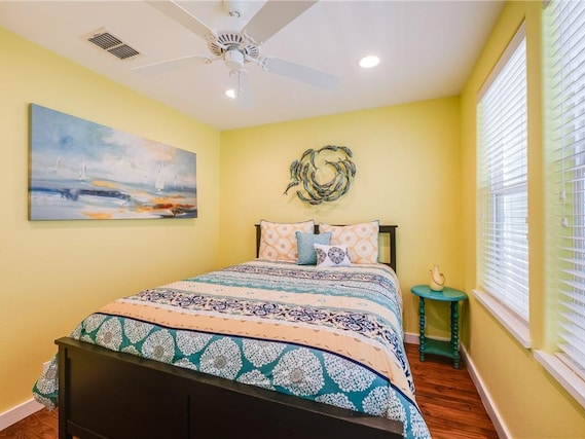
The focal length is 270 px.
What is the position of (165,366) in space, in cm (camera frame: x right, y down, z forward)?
(-57, 65, 122)

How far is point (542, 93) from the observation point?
1.17 m

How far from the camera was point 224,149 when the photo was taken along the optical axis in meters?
3.80

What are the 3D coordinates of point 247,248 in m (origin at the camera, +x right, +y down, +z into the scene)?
(-0.60, 0.38, 3.66)

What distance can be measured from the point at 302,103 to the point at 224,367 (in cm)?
256

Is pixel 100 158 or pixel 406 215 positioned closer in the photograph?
pixel 100 158

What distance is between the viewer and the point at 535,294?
3.98 ft

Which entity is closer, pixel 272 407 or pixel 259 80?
pixel 272 407

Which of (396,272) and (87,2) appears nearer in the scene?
(87,2)

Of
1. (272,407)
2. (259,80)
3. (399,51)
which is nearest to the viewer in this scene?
(272,407)

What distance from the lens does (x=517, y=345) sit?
140 centimetres

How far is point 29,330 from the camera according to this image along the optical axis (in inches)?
74.2

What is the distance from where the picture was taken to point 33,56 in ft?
6.24

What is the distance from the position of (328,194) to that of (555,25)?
220cm

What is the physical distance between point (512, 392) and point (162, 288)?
2.11 m

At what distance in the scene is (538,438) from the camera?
1171 millimetres

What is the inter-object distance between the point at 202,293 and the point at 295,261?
1.36 meters

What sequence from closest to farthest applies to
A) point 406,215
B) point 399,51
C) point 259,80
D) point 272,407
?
point 272,407
point 399,51
point 259,80
point 406,215

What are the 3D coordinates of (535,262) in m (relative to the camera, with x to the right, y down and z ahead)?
(1.09, 0.19, 1.22)

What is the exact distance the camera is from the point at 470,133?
7.67 feet

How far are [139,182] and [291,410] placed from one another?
2.43 metres

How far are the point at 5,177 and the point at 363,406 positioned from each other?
7.92 ft

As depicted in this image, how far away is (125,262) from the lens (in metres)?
2.53
